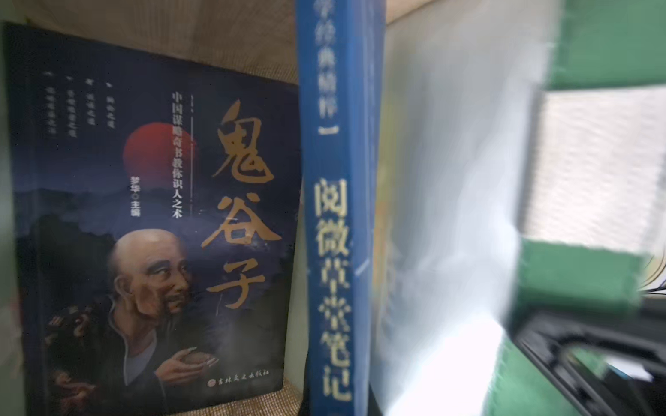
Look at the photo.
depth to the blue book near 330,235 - 1.8 inches
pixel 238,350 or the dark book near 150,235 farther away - pixel 238,350
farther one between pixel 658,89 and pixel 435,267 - pixel 435,267
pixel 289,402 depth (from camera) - 8.3 inches
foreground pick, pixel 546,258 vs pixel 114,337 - pixel 546,258
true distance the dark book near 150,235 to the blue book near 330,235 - 6.5 inches
